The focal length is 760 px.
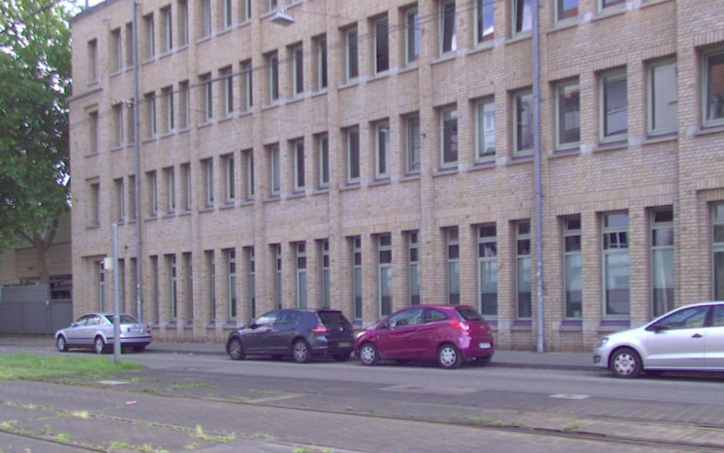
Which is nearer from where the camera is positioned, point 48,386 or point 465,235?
point 48,386

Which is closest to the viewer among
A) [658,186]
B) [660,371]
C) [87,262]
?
[660,371]

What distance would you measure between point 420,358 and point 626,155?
7.22 metres

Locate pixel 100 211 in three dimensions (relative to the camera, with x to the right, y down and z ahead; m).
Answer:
(-11.93, -0.63, 34.62)

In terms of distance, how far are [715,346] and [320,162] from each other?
15953 millimetres

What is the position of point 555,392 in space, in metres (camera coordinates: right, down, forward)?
(3.26, 2.73, 12.72)

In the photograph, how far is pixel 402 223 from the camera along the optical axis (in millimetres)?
23654

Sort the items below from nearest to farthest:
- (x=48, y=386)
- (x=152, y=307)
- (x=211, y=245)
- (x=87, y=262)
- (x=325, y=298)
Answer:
(x=48, y=386)
(x=325, y=298)
(x=211, y=245)
(x=152, y=307)
(x=87, y=262)

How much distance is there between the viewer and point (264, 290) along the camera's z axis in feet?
90.2

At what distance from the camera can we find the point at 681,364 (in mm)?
13595

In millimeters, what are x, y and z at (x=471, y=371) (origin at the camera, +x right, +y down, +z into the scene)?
(2510, 3235, 17292)

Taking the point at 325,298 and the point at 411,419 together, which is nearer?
the point at 411,419

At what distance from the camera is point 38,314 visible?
3840 centimetres

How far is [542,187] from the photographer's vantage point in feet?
67.6

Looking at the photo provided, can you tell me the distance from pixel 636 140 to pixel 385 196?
7919 mm

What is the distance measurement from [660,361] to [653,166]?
6.48 metres

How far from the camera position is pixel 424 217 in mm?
23046

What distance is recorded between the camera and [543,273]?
2037cm

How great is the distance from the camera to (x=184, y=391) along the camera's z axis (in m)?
13.5

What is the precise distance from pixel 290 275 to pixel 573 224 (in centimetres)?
1039

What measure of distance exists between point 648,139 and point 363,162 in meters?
8.96

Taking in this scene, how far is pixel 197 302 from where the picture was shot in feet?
97.8

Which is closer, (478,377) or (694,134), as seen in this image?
(478,377)
